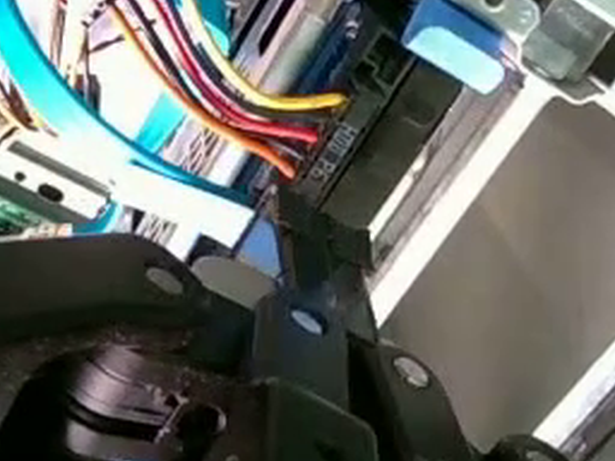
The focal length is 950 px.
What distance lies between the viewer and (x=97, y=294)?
10.1 centimetres

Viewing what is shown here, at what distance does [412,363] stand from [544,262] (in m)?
0.133

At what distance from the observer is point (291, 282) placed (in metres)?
0.137

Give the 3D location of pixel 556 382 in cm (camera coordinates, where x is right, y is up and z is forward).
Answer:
(5.7, -3.5, 22.2)

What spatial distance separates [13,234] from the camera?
0.320m

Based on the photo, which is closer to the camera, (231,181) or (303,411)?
(303,411)

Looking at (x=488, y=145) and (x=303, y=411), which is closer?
(x=303, y=411)

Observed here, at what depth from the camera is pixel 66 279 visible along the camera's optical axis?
0.330 ft

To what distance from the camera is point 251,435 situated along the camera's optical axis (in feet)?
0.307

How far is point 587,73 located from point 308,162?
2.01 inches

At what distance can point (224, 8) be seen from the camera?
0.728 ft

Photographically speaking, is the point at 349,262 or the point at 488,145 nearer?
the point at 349,262

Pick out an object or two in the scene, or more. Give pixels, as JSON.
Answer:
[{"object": "light-blue data cable", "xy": [30, 56]}]

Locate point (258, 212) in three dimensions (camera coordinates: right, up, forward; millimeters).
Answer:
(-9, 3, 169)

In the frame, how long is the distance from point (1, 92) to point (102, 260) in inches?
5.25

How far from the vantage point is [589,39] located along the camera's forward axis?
0.557ft

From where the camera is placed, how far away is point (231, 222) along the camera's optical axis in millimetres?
174

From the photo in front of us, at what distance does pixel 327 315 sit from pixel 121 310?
0.126 feet
